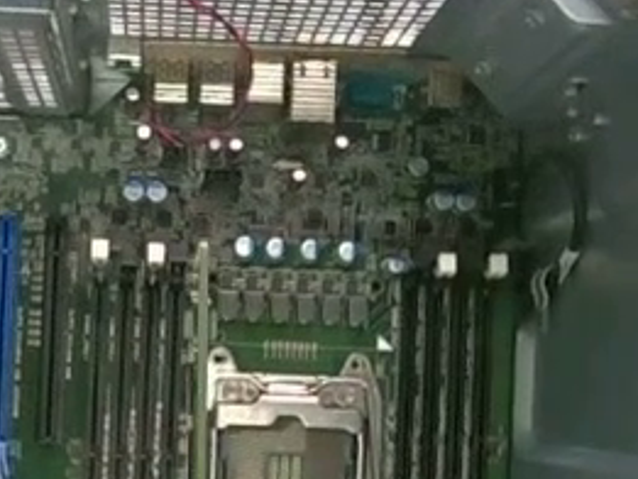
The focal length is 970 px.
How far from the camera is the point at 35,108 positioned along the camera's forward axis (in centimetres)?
38.4

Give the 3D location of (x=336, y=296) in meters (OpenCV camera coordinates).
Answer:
(0.006, 0.024, 0.396)

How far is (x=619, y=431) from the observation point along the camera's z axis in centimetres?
31.8

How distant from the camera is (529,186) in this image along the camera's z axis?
1.343ft

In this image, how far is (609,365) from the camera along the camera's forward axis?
329mm

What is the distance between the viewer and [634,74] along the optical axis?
1.029 ft

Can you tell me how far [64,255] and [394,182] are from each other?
13.8cm

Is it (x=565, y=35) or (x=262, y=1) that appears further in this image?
(x=262, y=1)

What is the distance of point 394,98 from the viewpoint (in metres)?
0.415

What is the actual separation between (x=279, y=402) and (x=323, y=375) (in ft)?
0.072

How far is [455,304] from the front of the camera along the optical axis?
40.6 cm

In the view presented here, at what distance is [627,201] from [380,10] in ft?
0.337

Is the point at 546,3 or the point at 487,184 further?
the point at 487,184

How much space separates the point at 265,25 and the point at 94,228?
104 mm

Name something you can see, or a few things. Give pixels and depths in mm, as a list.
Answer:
- bare processor socket (294, 475): 383 mm

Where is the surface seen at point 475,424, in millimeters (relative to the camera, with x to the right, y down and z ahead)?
(63, 75, 400)

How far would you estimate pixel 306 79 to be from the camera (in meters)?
0.382

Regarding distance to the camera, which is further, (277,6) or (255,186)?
(255,186)
